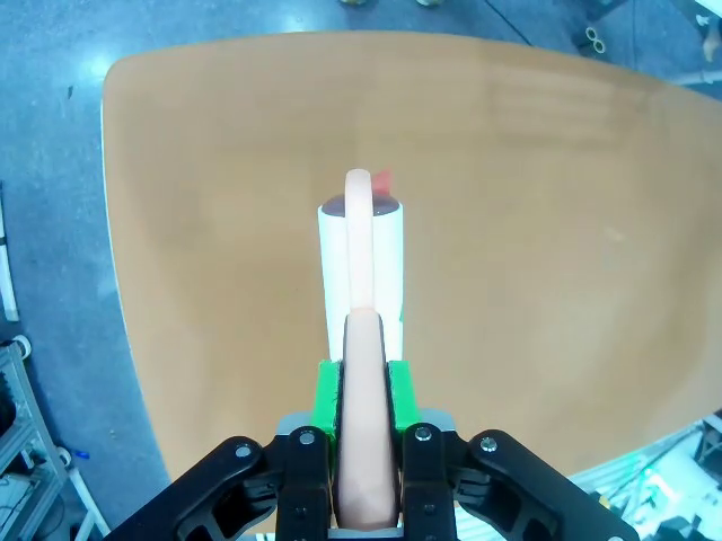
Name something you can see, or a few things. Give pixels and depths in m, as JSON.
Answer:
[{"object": "table", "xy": [542, 225], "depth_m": 0.422}, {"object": "roller", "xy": [359, 265], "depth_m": 0.169}]

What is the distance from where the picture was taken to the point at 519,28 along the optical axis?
1.05 metres

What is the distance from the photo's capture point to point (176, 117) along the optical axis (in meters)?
0.34

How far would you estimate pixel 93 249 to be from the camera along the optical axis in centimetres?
109.6

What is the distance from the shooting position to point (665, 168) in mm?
434

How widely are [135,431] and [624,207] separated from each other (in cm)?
155.1

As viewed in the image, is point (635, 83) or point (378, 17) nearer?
point (635, 83)

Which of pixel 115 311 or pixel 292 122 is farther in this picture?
pixel 115 311

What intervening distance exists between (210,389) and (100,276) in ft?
3.22

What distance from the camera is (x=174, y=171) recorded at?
35.2 cm

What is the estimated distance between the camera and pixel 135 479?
4.277ft

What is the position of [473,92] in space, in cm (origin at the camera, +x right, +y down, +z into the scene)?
(11.4, -18.7, 37.7)

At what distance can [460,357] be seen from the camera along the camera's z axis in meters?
0.44

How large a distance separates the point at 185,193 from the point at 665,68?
5.775 feet

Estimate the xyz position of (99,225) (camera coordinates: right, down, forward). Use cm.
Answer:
(-80.9, -15.8, 108.3)

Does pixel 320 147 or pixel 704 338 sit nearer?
pixel 320 147

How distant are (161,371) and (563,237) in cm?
47.1

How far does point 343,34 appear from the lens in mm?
346
